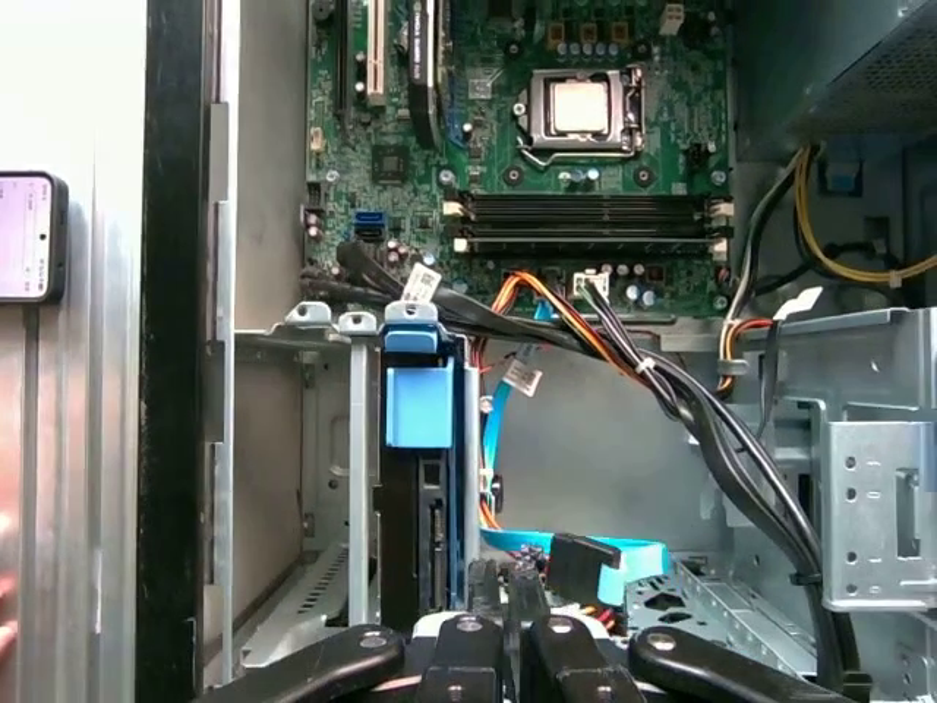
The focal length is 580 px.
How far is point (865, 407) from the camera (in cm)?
21.5
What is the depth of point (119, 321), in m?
0.351
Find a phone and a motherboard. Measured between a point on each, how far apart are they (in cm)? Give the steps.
Phone: at (34, 196), depth: about 34.0 cm
Motherboard: at (492, 138), depth: about 33.4 cm
Offset across the image: about 27.4 cm
Depth offset = 34.0 - 33.4 = 0.6 cm
Total distance = sqrt(offset across the image^2 + depth offset^2) = sqrt(27.4^2 + 0.6^2) = 27.4 cm
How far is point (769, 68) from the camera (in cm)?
30.5
